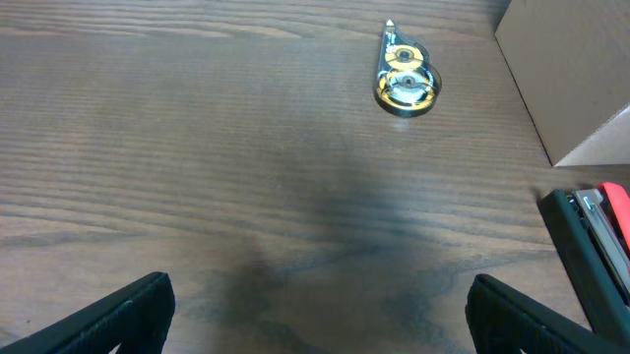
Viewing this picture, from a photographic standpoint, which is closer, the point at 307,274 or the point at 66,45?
the point at 307,274

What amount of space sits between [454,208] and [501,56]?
150mm

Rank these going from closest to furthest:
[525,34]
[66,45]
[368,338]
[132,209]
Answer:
[368,338] < [132,209] < [525,34] < [66,45]

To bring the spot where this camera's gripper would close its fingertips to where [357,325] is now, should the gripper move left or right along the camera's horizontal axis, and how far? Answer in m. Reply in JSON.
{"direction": "right", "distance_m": 0.021}

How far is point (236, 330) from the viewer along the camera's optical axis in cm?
16.4

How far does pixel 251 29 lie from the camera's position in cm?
28.1

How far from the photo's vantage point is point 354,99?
0.239 metres

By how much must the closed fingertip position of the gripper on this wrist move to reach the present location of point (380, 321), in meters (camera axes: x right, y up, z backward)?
(0.033, -0.041, -0.070)

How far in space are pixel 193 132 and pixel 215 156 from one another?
2.8 centimetres

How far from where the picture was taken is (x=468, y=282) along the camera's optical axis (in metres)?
0.174

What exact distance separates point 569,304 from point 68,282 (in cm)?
27.3

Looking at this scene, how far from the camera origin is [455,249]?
0.599ft

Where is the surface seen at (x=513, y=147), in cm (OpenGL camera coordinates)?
(13.2, 2.1, -21.6)

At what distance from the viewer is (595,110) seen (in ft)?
0.556

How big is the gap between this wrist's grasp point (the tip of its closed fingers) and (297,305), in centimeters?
8.3

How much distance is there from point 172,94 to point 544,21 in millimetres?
266

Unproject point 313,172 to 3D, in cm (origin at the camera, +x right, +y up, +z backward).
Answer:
(-0.3, 0.3, -20.9)

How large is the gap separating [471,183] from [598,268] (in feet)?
0.246

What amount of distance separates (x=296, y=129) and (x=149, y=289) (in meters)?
0.160

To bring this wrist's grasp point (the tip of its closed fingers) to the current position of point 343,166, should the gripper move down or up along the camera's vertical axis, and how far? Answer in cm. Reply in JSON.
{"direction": "up", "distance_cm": 4.1}

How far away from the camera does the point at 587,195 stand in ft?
0.586

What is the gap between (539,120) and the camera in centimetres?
21.6

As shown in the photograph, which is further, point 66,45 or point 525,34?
point 66,45

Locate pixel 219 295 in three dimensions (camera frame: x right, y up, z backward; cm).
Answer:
(-5.4, -6.4, -17.3)

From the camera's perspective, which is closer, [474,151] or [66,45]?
[474,151]

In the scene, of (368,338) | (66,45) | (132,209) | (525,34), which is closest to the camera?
(368,338)

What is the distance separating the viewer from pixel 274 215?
195mm
